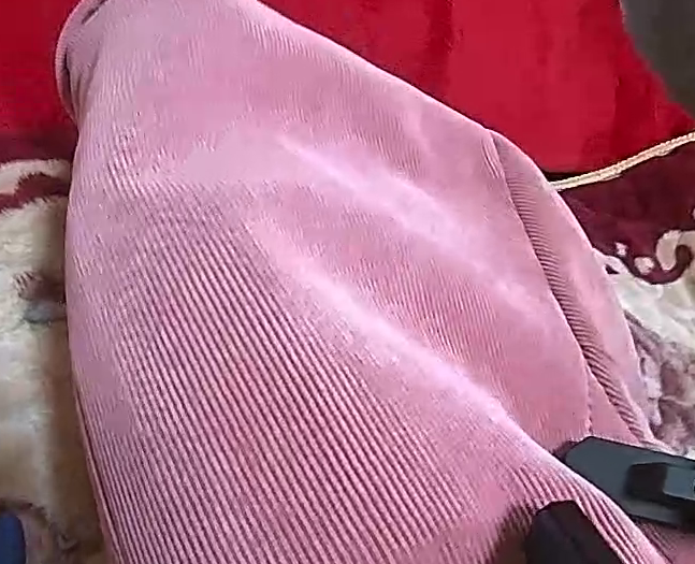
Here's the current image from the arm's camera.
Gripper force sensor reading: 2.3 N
I need to know: is the point at (672, 27) over 200 centimetres from the camera? Answer yes or no. Answer: No
Could you estimate how far the point at (378, 300) is from the camera? Round it. Spell it out. Answer: Sixteen centimetres
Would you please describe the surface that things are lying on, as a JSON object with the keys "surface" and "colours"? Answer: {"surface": "soft patterned blanket", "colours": ["cream", "maroon"]}
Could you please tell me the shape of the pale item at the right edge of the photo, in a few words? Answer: Long, thin and cord-like
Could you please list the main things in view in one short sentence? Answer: A pink ribbed garment, a patterned blanket, a bright red fabric, a thin pale cord and dark gripper parts are in view.
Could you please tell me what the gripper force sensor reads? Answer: 2.3 N
